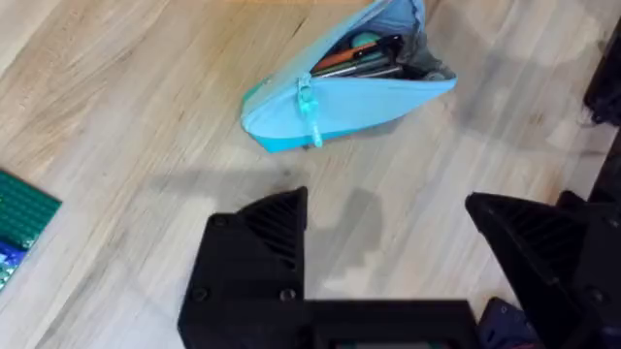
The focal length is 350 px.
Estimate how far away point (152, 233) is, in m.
0.379
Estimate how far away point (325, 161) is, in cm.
42.2
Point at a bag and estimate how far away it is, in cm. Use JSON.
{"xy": [303, 110], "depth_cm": 34.2}
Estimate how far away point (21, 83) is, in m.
0.372
